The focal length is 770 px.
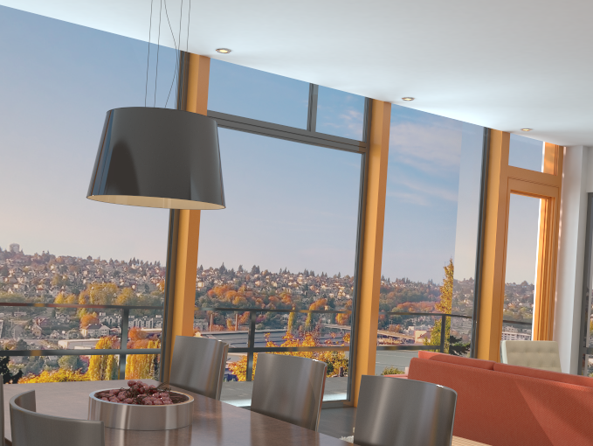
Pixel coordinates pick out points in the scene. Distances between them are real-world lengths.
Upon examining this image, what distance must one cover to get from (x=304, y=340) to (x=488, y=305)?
2687 millimetres

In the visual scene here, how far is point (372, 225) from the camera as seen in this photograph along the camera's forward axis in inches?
315

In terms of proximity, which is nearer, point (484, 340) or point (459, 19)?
point (459, 19)

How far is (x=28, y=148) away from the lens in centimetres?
590

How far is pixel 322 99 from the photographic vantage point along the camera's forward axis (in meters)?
7.78

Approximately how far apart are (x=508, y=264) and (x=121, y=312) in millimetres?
5106

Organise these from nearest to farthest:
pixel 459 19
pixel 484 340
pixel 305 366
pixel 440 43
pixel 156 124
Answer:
pixel 156 124 < pixel 305 366 < pixel 459 19 < pixel 440 43 < pixel 484 340

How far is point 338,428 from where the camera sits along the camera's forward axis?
6.79m

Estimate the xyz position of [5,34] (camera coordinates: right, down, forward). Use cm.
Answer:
(-219, -142, 581)

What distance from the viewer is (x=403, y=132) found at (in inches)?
335

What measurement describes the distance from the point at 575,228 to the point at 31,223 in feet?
22.3

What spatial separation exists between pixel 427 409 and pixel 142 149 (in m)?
1.45

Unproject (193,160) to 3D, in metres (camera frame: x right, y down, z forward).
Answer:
(-0.40, -0.24, 2.97)

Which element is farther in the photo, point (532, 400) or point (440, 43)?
point (440, 43)

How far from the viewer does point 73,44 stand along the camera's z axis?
6.15 metres

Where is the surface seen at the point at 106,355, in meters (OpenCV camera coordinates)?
(-1.56, 1.09, 6.28)

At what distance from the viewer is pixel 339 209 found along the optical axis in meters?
7.91

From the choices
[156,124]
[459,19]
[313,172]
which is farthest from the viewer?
[313,172]

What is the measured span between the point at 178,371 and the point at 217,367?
0.27m

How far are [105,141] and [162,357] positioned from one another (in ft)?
12.8

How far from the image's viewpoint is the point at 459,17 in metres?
5.40

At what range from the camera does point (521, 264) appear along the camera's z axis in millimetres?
9667

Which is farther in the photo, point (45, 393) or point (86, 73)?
point (86, 73)
